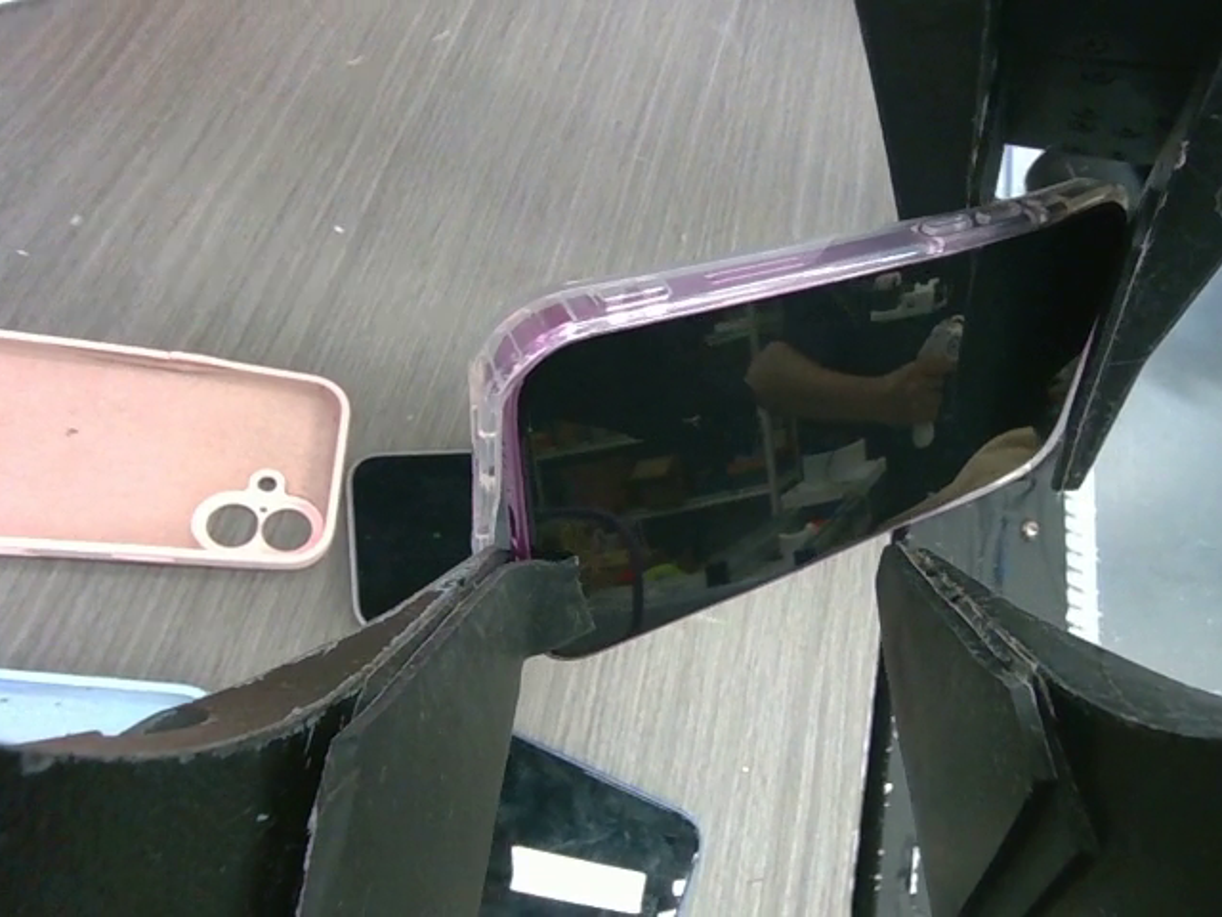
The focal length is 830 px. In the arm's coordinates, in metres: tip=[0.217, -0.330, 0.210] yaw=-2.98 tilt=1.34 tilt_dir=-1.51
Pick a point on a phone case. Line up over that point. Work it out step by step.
Phone case: pixel (105, 449)
Where the gripper would land: (683, 582)
Gap right in the picture: about -0.151 m
Gap up in the picture: about 0.078 m
Picture right, in the arm's axes = (cos(yaw), sin(yaw)) = (cos(-2.98), sin(-2.98)) = (-0.987, -0.161)
Picture up, in the arm's axes = (-sin(yaw), cos(yaw)) = (0.161, -0.987)
Move = gap right * picture right + gap up * picture up = -0.151 * (-0.987, -0.161) + 0.078 * (0.161, -0.987) = (0.162, -0.053) m
Target = tip + move = (0.217, -0.330) + (0.162, -0.053) = (0.379, -0.383) m
Length of the move = sqrt(0.162^2 + (-0.053)^2) = 0.170 m
Lined up before the move (within 0.02 m)? 0.170 >= 0.02, so no
